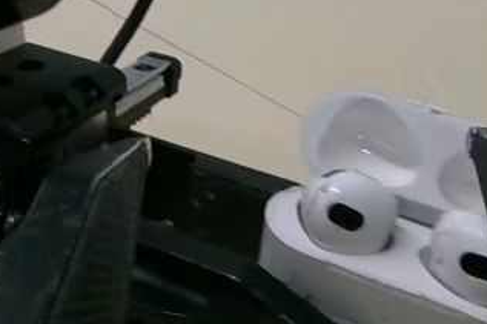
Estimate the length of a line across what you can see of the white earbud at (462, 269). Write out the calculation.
True size ≈ 1.5 cm
Edges: (450, 213), (470, 301)
Size in pixels = sqrt((470 - 450)^2 + (301 - 213)^2) = 90 px
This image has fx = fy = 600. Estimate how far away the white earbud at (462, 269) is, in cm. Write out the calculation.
Depth = focal length * true size / size in pixels = 600 * 1.5 / 90 = 10.0 cm
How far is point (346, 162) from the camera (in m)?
0.122
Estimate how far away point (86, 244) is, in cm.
6.8
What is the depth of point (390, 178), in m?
0.118
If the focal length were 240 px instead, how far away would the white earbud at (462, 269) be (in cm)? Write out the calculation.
Depth = focal length * true size / size in pixels = 240 * 1.5 / 90 = 4.0 cm
